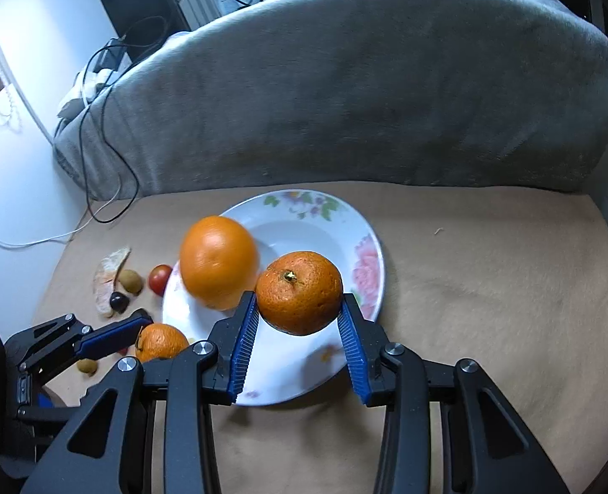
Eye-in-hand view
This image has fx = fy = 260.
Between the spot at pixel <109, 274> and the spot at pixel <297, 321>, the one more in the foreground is the spot at pixel <297, 321>.
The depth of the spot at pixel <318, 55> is 6 in.
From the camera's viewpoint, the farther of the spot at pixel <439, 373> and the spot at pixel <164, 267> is the spot at pixel <164, 267>.
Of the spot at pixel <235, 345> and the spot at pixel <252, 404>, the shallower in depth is the spot at pixel <235, 345>.
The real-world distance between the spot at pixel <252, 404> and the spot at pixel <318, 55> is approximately 9 in.
